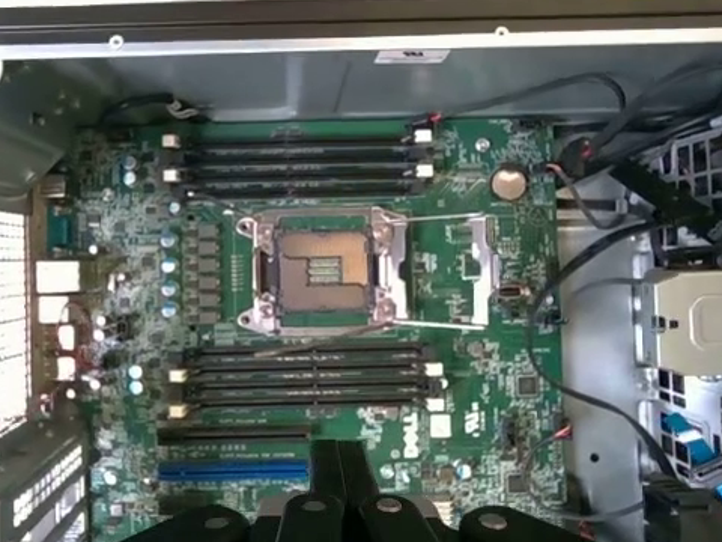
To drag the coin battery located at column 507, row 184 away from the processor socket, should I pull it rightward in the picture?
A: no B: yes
B
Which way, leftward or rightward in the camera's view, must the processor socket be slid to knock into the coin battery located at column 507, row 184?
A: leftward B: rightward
B
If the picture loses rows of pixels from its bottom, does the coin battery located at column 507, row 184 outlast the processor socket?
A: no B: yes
B
